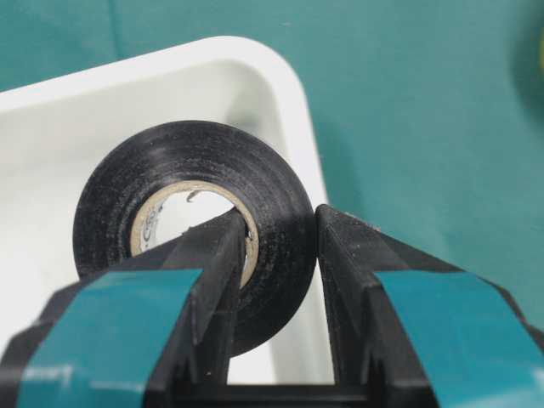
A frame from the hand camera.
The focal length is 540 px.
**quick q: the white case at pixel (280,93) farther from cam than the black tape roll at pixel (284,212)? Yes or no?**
Yes.

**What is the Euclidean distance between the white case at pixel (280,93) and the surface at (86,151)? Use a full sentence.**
The Euclidean distance from the white case at pixel (280,93) to the surface at (86,151) measures 10.9 cm.

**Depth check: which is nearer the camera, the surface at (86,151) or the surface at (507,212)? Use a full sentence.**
Measured from the camera, the closer of the surface at (86,151) and the surface at (507,212) is the surface at (507,212).

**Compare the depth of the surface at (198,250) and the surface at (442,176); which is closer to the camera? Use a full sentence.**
Looking at the surface at (198,250) and the surface at (442,176), the camera sits closer to the surface at (198,250).

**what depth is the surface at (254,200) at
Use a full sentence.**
From the viewpoint of this photo, the surface at (254,200) is 14.4 cm away.

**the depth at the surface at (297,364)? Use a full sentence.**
From the look of it, the surface at (297,364) is 23.4 cm from the camera.

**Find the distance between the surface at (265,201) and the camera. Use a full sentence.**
The depth of the surface at (265,201) is 14.4 cm.

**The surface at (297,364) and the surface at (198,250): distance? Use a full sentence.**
The direct distance between the surface at (297,364) and the surface at (198,250) works out to 13.2 cm.

